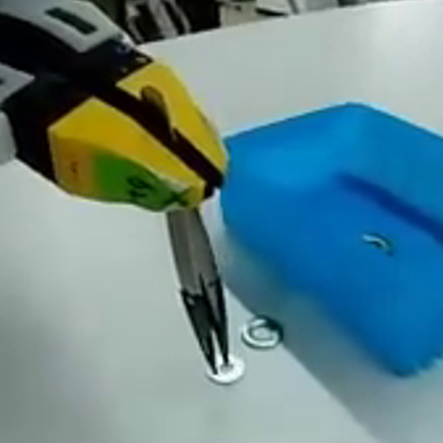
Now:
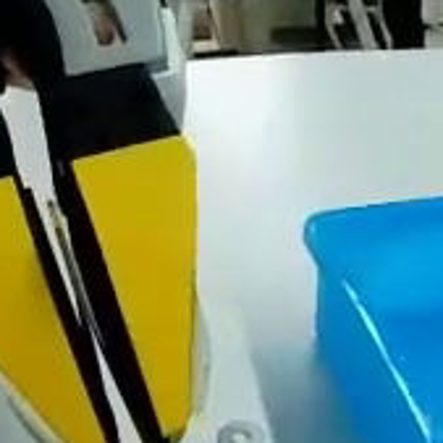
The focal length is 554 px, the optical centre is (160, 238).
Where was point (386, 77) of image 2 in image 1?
[203, 53]
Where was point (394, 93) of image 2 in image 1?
[213, 65]
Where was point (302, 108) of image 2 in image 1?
hidden
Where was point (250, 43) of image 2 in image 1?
hidden
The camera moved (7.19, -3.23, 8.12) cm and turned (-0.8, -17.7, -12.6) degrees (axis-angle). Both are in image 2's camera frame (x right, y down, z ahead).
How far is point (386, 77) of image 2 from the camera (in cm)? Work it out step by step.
Match in image 1: (203, 53)
Lens distortion: too large to triangulate
Depth ≈ 54.3 cm
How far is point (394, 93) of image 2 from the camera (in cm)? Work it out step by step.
Match in image 1: (213, 65)
Lens distortion: too large to triangulate
Depth ≈ 49.0 cm
